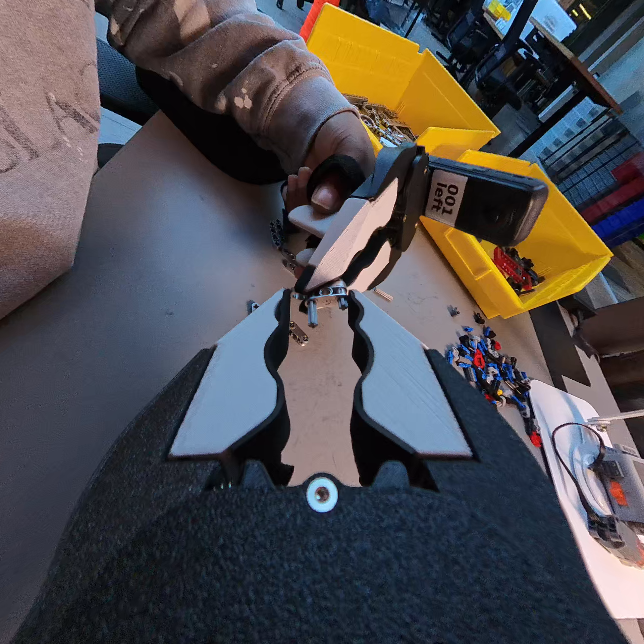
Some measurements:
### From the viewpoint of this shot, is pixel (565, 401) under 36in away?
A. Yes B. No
A

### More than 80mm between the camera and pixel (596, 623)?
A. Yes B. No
B

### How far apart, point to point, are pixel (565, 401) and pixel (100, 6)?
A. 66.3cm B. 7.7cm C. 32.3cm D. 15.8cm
A

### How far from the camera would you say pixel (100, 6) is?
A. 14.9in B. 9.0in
B

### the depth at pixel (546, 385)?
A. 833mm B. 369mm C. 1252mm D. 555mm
B

